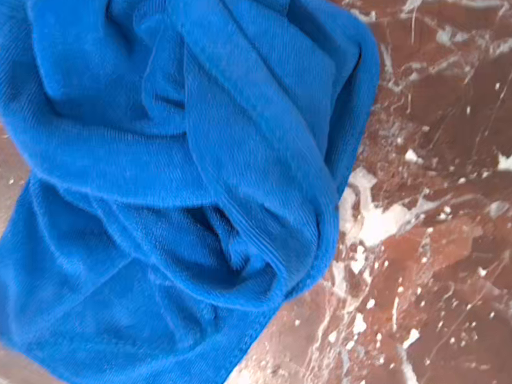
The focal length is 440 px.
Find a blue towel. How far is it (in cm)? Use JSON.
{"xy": [185, 81], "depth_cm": 19.3}
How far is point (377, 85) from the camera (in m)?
0.227
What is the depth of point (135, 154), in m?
0.189
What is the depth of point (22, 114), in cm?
19.3
